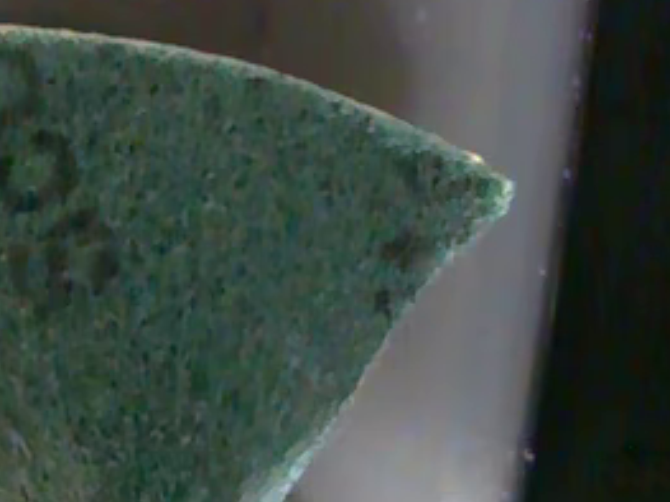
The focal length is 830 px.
Which lies at the greater depth: the spot at (x=19, y=21) or the green sponge near (x=151, y=273)?
The spot at (x=19, y=21).
Checking: how far is the spot at (x=72, y=347) from my camera right now?
0.081 m.
Can you tell me which is farther away, the spot at (x=164, y=240) or the spot at (x=541, y=98)?
The spot at (x=541, y=98).
Guess how far the spot at (x=406, y=197) is from the lens.
0.090 m.
What's the camera's distance to the spot at (x=424, y=230)?
0.091 m.
